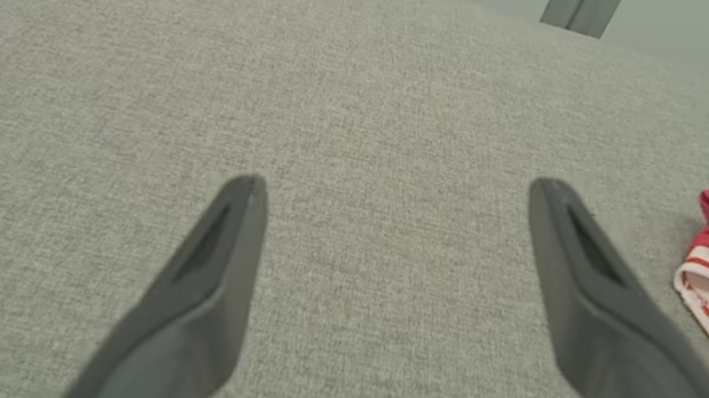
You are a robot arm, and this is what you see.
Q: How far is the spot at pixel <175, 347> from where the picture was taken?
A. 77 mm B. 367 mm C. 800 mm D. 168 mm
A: A
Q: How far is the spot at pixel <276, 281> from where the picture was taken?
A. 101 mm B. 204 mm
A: B
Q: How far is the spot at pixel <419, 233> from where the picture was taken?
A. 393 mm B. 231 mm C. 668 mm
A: B
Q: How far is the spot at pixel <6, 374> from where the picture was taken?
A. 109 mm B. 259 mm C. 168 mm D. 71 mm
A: C
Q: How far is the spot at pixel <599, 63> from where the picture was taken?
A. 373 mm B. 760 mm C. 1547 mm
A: A
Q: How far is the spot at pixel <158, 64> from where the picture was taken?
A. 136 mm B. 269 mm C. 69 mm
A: B
